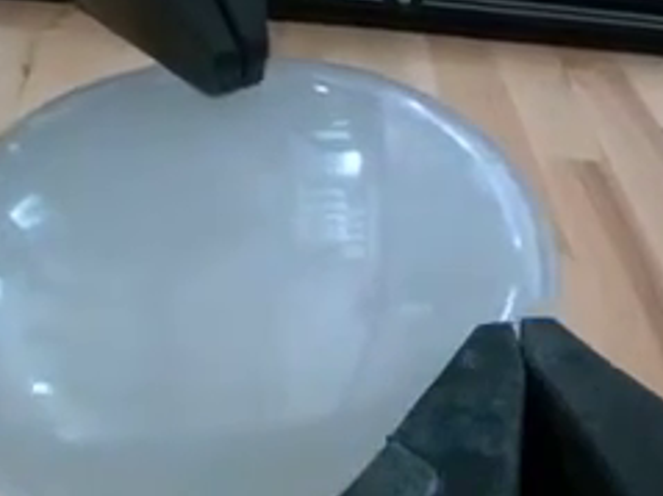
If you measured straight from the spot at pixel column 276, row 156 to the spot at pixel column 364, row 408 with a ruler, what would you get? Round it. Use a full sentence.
The straight-line distance between the spot at pixel column 276, row 156 and the spot at pixel column 364, row 408 is 5 centimeters.
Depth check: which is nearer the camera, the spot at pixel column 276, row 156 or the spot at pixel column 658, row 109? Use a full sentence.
Comparing the spot at pixel column 276, row 156 with the spot at pixel column 658, row 109, the nearer to the camera is the spot at pixel column 276, row 156.
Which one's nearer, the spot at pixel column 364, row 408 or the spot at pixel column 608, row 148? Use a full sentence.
From the camera's viewpoint, the closer of the spot at pixel column 364, row 408 and the spot at pixel column 608, row 148 is the spot at pixel column 364, row 408.
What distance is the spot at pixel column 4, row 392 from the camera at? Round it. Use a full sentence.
By my estimate, the spot at pixel column 4, row 392 is 14 centimeters from the camera.
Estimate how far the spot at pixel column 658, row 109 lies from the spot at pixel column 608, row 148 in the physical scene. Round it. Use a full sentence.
The real-world distance between the spot at pixel column 608, row 148 and the spot at pixel column 658, row 109 is approximately 7 centimeters.
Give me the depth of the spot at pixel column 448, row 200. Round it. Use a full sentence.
The spot at pixel column 448, row 200 sits 15 centimeters from the camera.
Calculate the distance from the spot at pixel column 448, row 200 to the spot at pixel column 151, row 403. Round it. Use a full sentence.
The Euclidean distance from the spot at pixel column 448, row 200 to the spot at pixel column 151, row 403 measures 6 centimeters.
